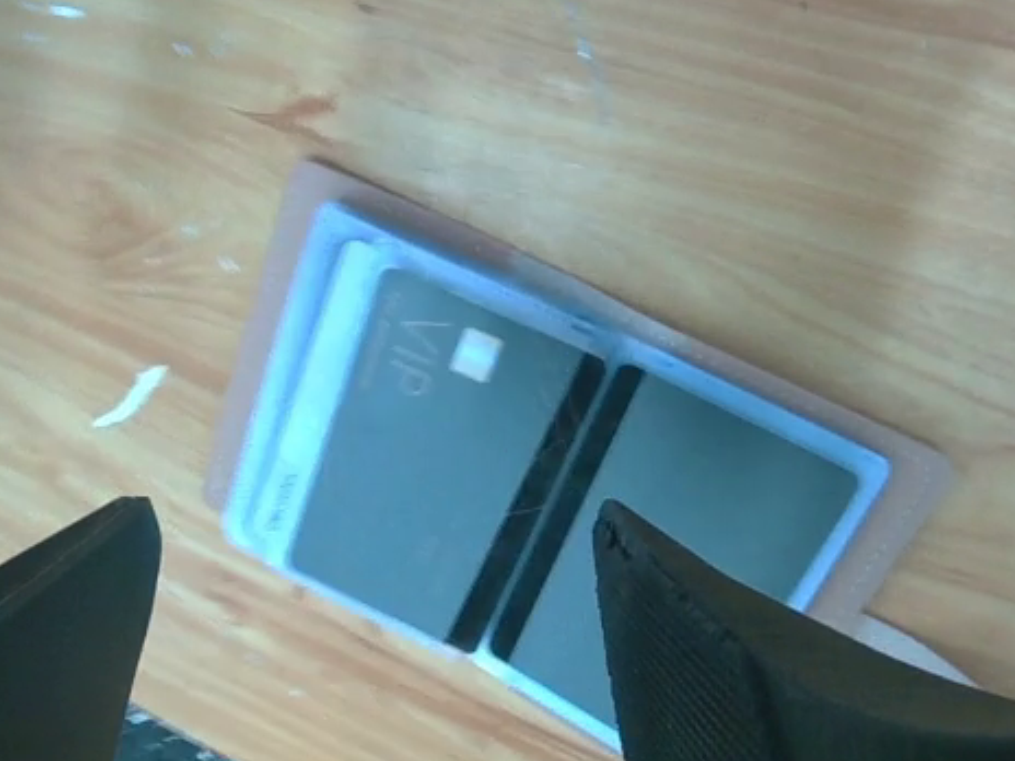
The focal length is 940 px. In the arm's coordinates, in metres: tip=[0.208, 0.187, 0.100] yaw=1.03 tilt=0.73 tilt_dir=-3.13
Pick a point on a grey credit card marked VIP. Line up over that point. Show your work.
Grey credit card marked VIP: at (460, 381)
Going straight down, the gripper lands at: (511, 412)
Offset right in the image ≈ -0.012 m
Offset up in the image ≈ 0.006 m
Image right, in the arm's axes = (cos(yaw), sin(yaw)) = (cos(1.03), sin(1.03)) = (0.515, 0.857)
Image up, in the arm's axes = (-sin(yaw), cos(yaw)) = (-0.857, 0.515)
Move = offset right · image right + offset up · image up = -0.012 · (0.515, 0.857) + 0.006 · (-0.857, 0.515) = (-0.011, -0.007) m
Goal = tip + move = (0.208, 0.187) + (-0.011, -0.007) = (0.197, 0.180) m
Length of the move = √((-0.011)² + (-0.007)²) = 0.013 m
Already lined up (within 0.02 m)? 0.013 < 0.02, so yes
